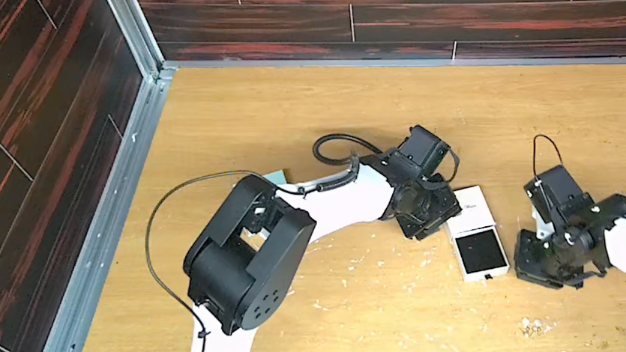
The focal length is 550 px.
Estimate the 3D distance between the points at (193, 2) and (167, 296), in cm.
73.9
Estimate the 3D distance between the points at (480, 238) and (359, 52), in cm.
51.8
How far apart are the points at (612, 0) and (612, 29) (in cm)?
9.0
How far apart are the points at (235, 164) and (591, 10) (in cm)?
78.4
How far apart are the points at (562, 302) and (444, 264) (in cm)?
19.8
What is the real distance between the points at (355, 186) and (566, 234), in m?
0.261
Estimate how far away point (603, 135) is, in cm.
110.2
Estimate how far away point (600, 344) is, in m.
0.850
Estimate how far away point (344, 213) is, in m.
0.628
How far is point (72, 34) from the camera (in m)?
0.963
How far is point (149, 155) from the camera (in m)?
1.077
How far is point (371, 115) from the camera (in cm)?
114.2
